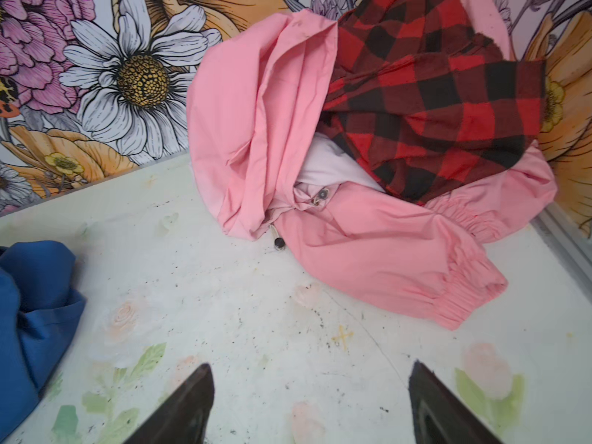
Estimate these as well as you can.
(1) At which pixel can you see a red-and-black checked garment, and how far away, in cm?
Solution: (435,100), 26.6 centimetres
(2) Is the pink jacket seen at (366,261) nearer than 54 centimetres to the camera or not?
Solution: Yes
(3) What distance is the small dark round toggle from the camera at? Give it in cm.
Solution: 35.7
